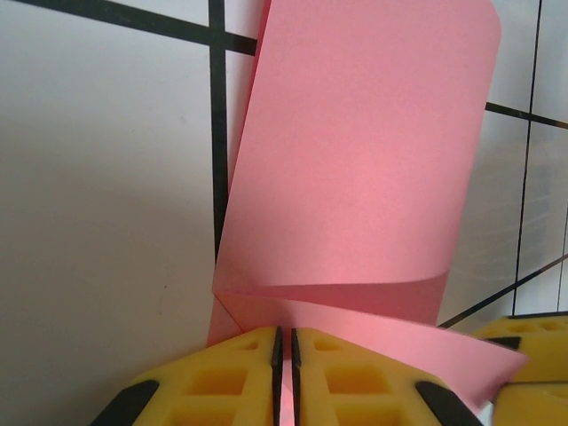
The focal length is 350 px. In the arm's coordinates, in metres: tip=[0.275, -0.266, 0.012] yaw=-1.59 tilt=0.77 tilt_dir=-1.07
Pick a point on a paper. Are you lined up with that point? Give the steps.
Paper: at (369, 92)
Going straight down, the gripper lands at: (282, 340)
Error right in the picture ≈ 0.034 m
Error up in the picture ≈ 0.071 m
Picture right, in the arm's axes = (cos(yaw), sin(yaw)) = (cos(-1.59), sin(-1.59)) = (-0.019, -1.000)
Picture up, in the arm's axes = (-sin(yaw), cos(yaw)) = (1.000, -0.019)
Move = error right × picture right + error up × picture up = 0.034 × (-0.019, -1.000) + 0.071 × (1.000, -0.019) = (0.070, -0.035) m
Goal = tip + move = (0.275, -0.266) + (0.070, -0.035) = (0.345, -0.301) m
Distance to move = √(0.070² + (-0.035)²) = 0.078 m
Lined up (within 0.02 m)? 0.078 ≥ 0.02, so no
